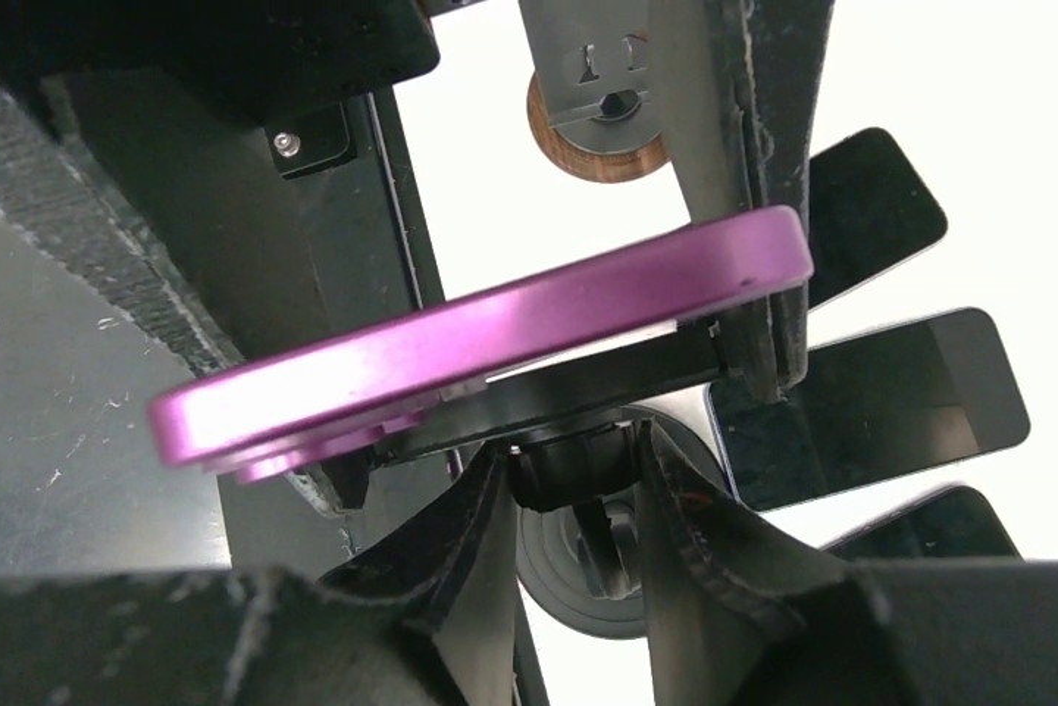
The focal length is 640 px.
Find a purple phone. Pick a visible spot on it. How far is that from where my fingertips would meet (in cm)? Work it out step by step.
Where the fingertips would meet: at (578, 434), depth ≈ 14.9 cm
Purple phone: at (304, 405), depth ≈ 6.3 cm
Ahead = object depth - fingertip depth = 6.3 - 14.9 = -8.6 cm
Right of the fingertips ≈ -2.6 cm
Down from the fingertips ≈ -1.3 cm
Total distance = √(ahead² + right² + down²) = √((-8.6)² + (-2.6)² + (-1.3)²) = 9.1 cm
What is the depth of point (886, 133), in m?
0.330
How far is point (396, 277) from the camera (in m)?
0.352
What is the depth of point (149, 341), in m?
0.363
